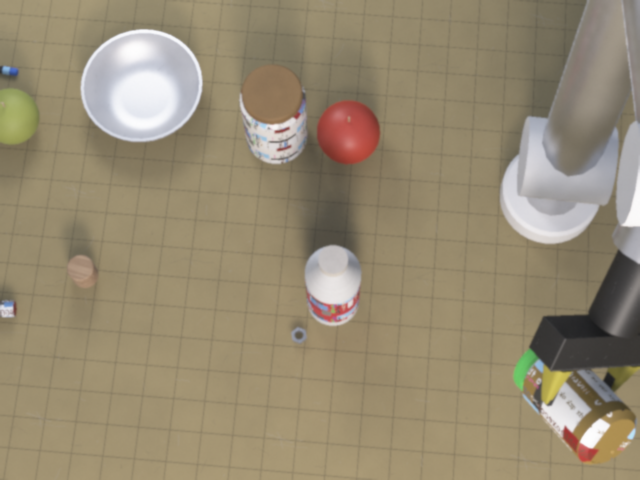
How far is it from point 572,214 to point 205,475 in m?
0.502

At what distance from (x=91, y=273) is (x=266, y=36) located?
0.363 m

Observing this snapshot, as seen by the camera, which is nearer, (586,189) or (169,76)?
(586,189)

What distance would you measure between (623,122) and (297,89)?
1.327ft

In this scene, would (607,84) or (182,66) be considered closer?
(607,84)

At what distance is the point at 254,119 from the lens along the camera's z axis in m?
1.367

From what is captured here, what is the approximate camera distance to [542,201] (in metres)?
1.388

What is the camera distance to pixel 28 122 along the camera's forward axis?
4.750 feet

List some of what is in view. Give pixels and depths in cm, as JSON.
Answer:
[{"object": "jar", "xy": [580, 411], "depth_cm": 108.5}]

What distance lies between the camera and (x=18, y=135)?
1449mm

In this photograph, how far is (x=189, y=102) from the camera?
58.51 inches

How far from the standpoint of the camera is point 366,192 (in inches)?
57.74

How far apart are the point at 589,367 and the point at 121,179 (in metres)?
0.635

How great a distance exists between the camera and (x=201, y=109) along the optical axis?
149.9 centimetres

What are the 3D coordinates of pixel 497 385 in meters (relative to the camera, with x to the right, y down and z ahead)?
(0.197, 0.162, 1.398)

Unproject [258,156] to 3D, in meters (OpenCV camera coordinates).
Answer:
(-0.072, -0.097, 1.468)

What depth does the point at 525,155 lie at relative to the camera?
1324 mm

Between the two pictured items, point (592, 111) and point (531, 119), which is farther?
point (531, 119)
